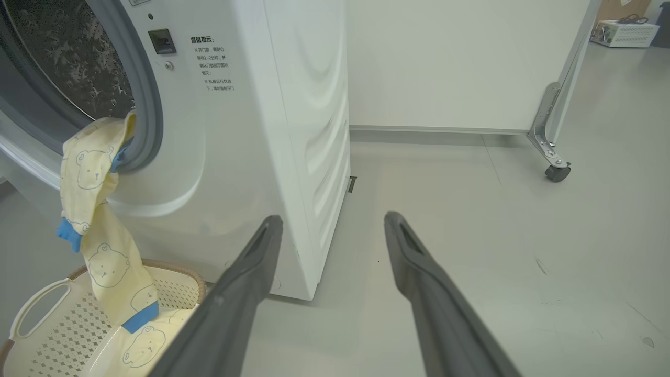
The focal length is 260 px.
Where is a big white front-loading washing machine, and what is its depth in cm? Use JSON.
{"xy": [226, 67], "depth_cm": 22.3}
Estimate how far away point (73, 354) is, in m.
0.42
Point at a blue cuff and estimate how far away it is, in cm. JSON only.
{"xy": [147, 313], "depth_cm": 45.7}
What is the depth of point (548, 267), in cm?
52.7
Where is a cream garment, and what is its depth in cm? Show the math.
Position in the image: (124, 289)
Edge pixels: (91, 123), (115, 324)
Span in the image = √((115 - 91)² + (324 - 123)²) = 202 px
True span ≈ 32.8 cm
Distance from the camera = focal length × true span / span in the image = 260 × 32.8 / 202 = 42.2 cm
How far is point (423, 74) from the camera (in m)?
0.73
